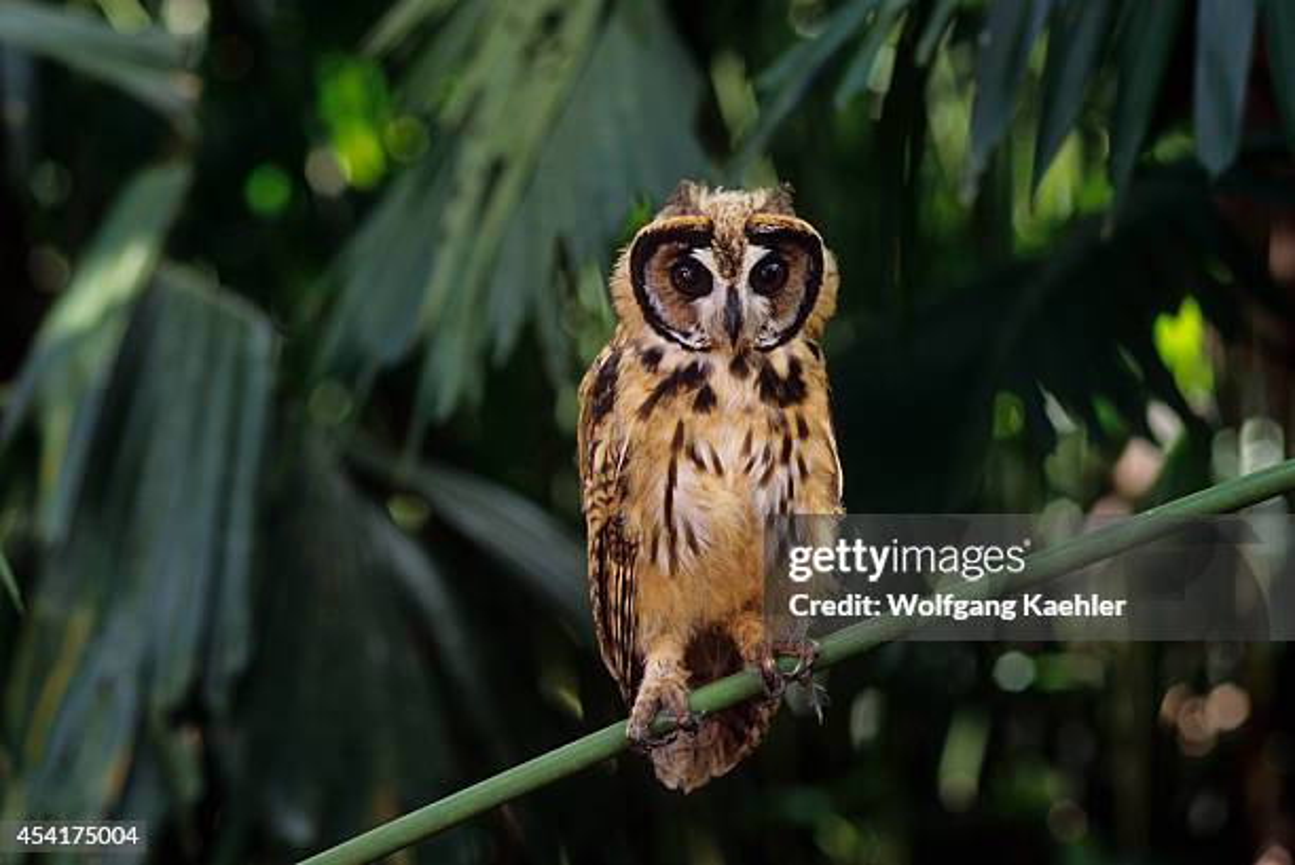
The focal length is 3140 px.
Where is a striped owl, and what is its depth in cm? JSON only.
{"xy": [705, 457], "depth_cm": 168.7}
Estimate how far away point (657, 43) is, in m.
2.52
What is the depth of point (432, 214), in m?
2.47
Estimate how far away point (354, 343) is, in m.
2.47
